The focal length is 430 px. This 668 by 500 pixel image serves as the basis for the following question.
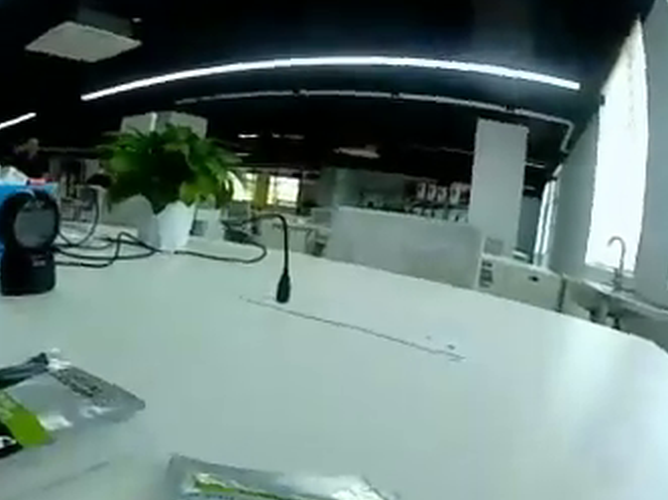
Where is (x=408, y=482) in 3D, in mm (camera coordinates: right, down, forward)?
(44, 122, 202)

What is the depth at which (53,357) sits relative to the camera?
0.250 metres

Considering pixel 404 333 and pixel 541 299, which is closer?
pixel 404 333

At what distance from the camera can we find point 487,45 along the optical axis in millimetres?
3371

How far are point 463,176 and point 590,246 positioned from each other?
264.2 centimetres

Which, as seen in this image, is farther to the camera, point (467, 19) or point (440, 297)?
point (467, 19)

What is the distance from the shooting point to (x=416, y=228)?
1.168 m

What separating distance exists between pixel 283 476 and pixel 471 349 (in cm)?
35.1

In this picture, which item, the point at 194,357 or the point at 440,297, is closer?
the point at 194,357

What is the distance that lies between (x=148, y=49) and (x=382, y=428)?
487.5 centimetres

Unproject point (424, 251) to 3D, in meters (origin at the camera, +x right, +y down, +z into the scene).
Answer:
(0.245, -0.003, 1.144)

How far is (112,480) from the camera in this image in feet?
0.505

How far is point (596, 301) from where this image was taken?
1.595 meters

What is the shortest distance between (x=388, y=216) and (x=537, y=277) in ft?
6.239

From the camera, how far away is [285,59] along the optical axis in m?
4.305

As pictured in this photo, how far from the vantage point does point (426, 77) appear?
4.497 m

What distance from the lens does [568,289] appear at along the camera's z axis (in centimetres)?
225.7
